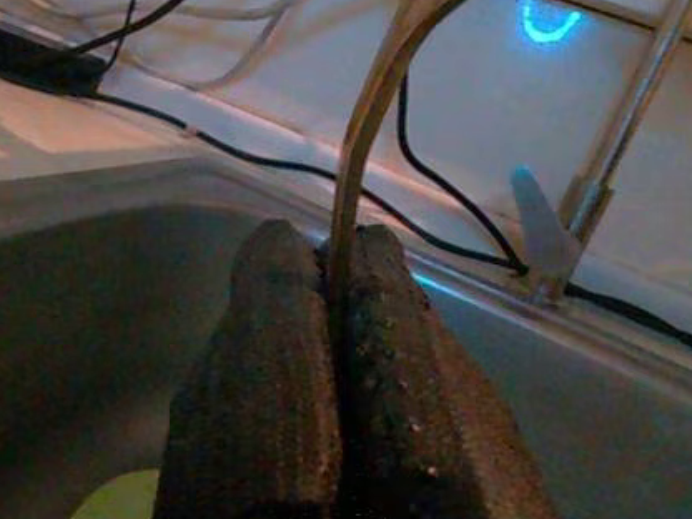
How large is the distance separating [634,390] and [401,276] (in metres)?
0.386

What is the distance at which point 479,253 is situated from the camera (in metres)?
0.500

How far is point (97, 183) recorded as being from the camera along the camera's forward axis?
1.182ft

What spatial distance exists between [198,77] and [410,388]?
0.530m

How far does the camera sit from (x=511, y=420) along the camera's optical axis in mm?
69

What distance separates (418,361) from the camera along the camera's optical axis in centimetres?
6.9

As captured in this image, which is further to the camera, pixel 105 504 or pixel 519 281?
pixel 519 281

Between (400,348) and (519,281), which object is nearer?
(400,348)

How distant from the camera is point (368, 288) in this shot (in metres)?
0.078

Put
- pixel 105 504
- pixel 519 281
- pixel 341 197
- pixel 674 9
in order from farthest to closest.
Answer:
pixel 519 281, pixel 674 9, pixel 105 504, pixel 341 197

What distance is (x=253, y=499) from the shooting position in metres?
0.056

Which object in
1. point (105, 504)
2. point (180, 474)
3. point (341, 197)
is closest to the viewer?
point (180, 474)

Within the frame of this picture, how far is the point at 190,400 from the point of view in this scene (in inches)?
2.59

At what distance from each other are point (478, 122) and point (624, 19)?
118 millimetres

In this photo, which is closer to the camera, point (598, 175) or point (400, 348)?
point (400, 348)

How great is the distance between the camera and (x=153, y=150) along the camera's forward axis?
0.465 meters

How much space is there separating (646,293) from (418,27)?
1.556 feet

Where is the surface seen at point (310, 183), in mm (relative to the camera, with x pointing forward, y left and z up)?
(525, 29, 60)

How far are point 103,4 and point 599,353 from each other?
0.469 m

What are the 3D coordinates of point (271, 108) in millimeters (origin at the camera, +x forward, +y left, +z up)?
(542, 62, 125)

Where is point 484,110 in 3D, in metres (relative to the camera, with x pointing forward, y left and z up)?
(0.492, -0.101, 0.110)

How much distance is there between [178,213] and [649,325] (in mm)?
338

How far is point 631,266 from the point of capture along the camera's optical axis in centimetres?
51.0
